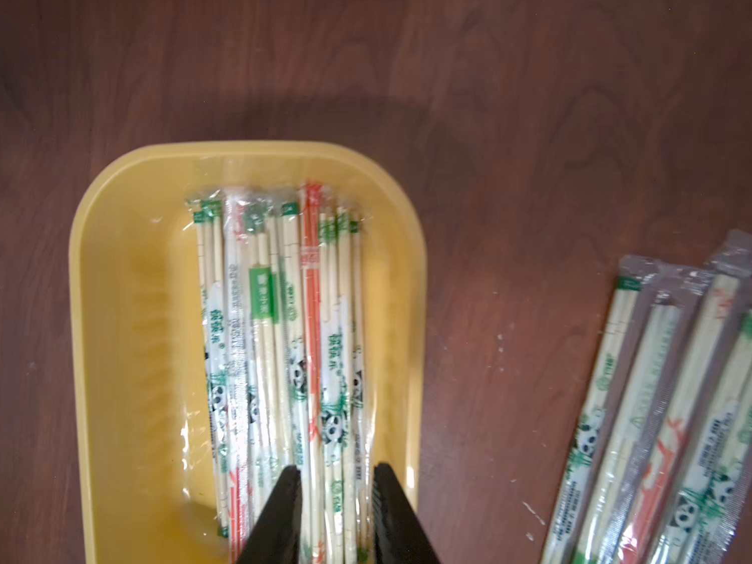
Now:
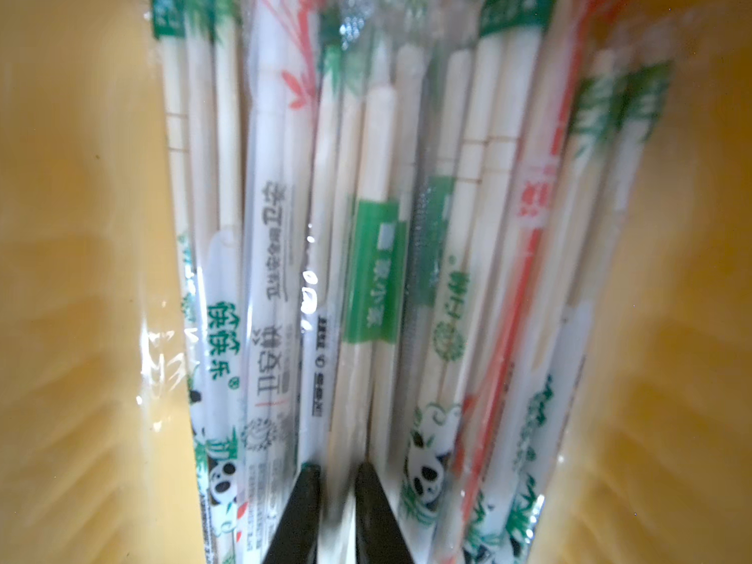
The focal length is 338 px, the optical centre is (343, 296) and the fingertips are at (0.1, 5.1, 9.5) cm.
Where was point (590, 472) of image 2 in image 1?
[384, 380]
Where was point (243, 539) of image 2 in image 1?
[228, 428]
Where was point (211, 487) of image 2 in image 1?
[212, 400]
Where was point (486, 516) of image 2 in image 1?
[324, 394]
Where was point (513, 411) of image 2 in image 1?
[324, 342]
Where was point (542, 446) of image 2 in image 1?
[343, 359]
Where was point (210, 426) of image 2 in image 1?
[212, 367]
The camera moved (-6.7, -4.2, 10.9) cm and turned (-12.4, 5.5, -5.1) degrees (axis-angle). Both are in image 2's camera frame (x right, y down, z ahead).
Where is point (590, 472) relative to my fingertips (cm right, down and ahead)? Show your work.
In image 1: (384, 380)
Lens distortion: small
Corrected for the turn = (384, 380) rotated by (12.4, -5.5, 5.1) degrees = (346, 307)
Parallax in x = 346 - 590 = -244 px
Pixels from centre = 346 - 343 = 3 px
Depth = (focal length × move right - pixels from centre × move ahead) / parallax = (338 × (-6.7) - 3 × 10.9) / (-244) = (-2264.6 - 32.7) / (-244) = -2297.3 / (-244) = 9.4 cm
Right of the camera ≈ 6.9 cm
Down from the camera ≈ 4.6 cm
From the fingertips = (right, down, depth) - fingertips = (6.9, 4.6, 9.4) - (0.1, 5.1, 9.5) = (6.8, -0.5, -0.1) cm
Would closing now pinch that exact spot? no
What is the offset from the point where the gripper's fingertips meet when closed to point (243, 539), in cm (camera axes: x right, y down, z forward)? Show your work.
In image 1: (228, 428)
Lens distortion: small
Corrected for the turn = (228, 428) rotated by (12.4, -5.5, 5.1) degrees = (190, 341)
Parallax in y = 341 - 539 = -198 px
Pixels from centre = 341 - 296 = 45 px
Depth = (focal length × move down - pixels from centre × move ahead) / parallax = (338 × (-4.2) - 45 × 10.9) / (-198) = (-1419.6 - 490.5) / (-198) = -1910.1 / (-198) = 9.6 cm
Right of the camera ≈ -2.9 cm
Down from the camera ≈ 6.5 cm
From the fingertips = (right, down, depth) - fingertips = (-2.9, 6.5, 9.6) - (0.1, 5.1, 9.5) = (-3.0, 1.4, 0.1) cm
Would closing now pinch that exact spot? maybe
